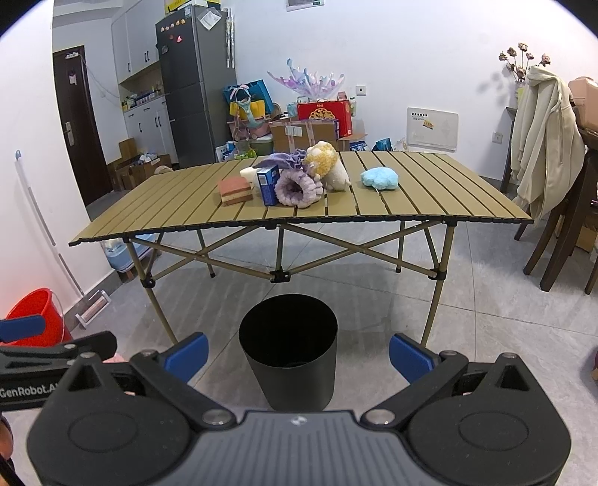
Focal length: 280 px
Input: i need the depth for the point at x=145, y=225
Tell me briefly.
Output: The distance from the camera to the point at x=145, y=225 is 58.0 cm.
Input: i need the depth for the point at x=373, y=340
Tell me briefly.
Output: The distance from the camera to the point at x=373, y=340 is 87.3 cm.
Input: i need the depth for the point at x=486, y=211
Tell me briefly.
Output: The distance from the camera to the point at x=486, y=211 is 48.7 cm.
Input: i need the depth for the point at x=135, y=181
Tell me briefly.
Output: The distance from the camera to the point at x=135, y=181 is 279.0 cm.
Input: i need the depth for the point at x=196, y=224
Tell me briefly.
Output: The distance from the camera to the point at x=196, y=224 is 54.0 cm.
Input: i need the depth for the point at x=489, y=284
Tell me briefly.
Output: The distance from the camera to the point at x=489, y=284 is 100.8 cm.
